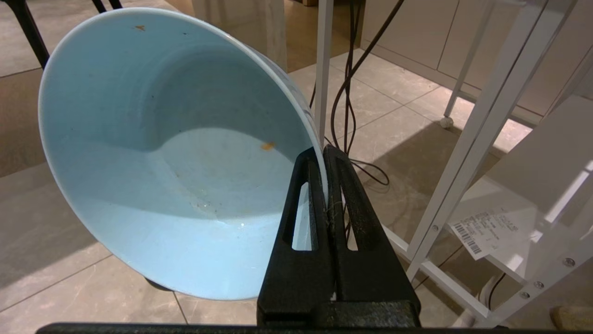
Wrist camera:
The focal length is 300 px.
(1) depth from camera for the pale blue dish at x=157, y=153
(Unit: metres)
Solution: 0.173m.
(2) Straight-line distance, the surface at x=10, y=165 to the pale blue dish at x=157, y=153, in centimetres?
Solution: 150.2cm.
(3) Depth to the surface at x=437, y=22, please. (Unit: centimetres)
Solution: 145.9cm.
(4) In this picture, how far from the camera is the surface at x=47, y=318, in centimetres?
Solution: 77.1cm.
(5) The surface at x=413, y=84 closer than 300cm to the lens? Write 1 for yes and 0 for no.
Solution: 1
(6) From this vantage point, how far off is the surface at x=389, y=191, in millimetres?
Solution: 1063mm.
